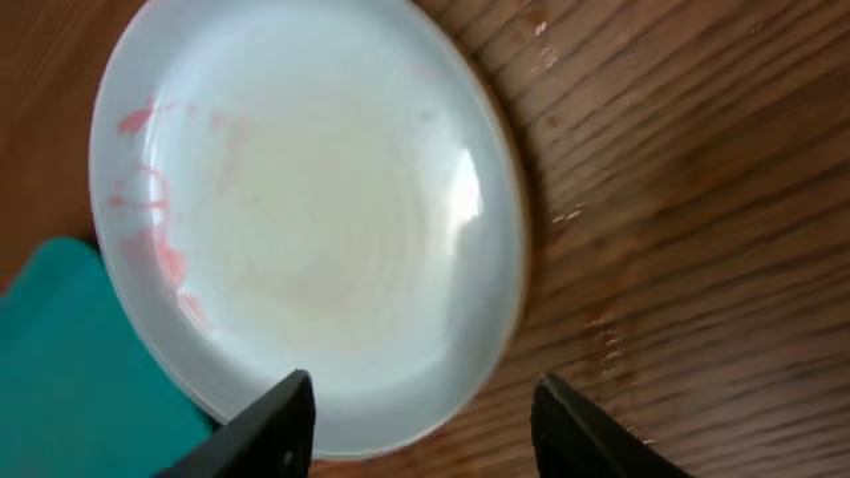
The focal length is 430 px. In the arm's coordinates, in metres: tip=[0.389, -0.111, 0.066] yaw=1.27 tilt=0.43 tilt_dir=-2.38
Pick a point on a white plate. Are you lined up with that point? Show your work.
White plate: at (308, 197)
Going straight down, the gripper lands at: (488, 299)
Gap right in the picture ≈ -0.074 m
Gap up in the picture ≈ 0.032 m
Picture right, in the arm's axes = (cos(yaw), sin(yaw)) = (cos(1.27), sin(1.27)) = (0.296, 0.955)
Picture up, in the arm's axes = (-sin(yaw), cos(yaw)) = (-0.955, 0.296)
Move = gap right × picture right + gap up × picture up = -0.074 × (0.296, 0.955) + 0.032 × (-0.955, 0.296) = (-0.052, -0.061) m
Target = tip + move = (0.389, -0.111) + (-0.052, -0.061) = (0.337, -0.172) m
Distance to move = √((-0.052)² + (-0.061)²) = 0.080 m
Lined up (within 0.02 m)? 0.080 ≥ 0.02, so no
